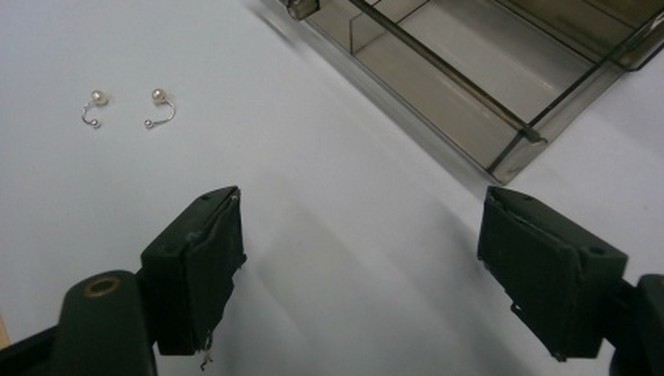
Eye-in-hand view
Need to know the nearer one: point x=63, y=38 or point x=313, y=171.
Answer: Point x=313, y=171.
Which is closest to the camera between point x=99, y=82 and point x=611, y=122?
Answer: Point x=611, y=122.
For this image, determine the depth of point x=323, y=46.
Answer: Approx. 14.8 cm.
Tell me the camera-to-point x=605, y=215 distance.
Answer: Approx. 11.3 cm.
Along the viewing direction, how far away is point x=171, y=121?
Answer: Approx. 13.6 cm.
